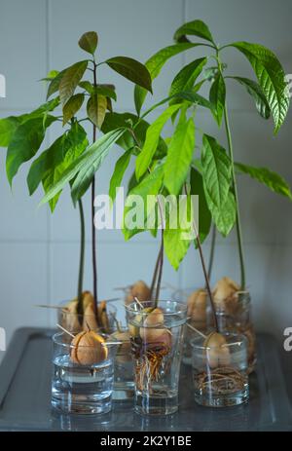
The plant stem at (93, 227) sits 130 centimetres from the camera.
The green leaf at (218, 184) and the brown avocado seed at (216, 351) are 21 centimetres apart.
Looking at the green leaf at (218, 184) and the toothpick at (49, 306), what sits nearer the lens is the green leaf.
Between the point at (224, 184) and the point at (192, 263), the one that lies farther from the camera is the point at (192, 263).
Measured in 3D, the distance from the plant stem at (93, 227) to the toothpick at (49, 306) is 15 centimetres.
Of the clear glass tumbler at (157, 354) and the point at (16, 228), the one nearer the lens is the clear glass tumbler at (157, 354).
